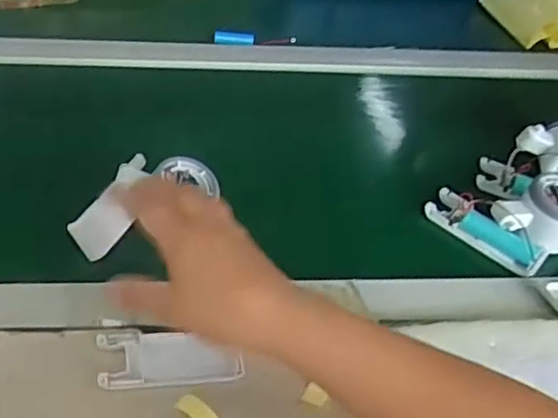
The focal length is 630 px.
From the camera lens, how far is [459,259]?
24.34 inches

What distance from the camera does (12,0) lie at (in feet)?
2.451

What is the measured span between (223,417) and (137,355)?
0.245ft

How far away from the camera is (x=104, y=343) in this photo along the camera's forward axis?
45.1 cm

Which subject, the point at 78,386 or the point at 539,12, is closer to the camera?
the point at 78,386

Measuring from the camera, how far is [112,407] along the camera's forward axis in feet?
1.405

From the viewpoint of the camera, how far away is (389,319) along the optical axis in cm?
52.6

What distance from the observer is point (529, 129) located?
66.9cm

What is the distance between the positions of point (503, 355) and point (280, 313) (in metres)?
0.248

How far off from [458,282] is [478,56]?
0.372m

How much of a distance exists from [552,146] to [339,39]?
382 millimetres

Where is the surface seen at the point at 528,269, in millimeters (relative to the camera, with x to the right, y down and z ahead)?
(214, 52, 603)

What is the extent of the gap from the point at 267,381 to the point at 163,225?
14.5 centimetres

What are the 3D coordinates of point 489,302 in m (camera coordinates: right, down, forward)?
(0.167, 0.076, 0.556)

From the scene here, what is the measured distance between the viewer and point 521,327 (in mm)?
527

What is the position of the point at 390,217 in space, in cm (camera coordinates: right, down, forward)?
(10.2, 0.8, 63.1)

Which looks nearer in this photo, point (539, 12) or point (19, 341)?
point (19, 341)

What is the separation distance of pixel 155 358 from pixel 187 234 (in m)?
0.123

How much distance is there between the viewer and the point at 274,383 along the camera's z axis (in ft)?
1.512

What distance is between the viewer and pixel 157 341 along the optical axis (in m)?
0.461
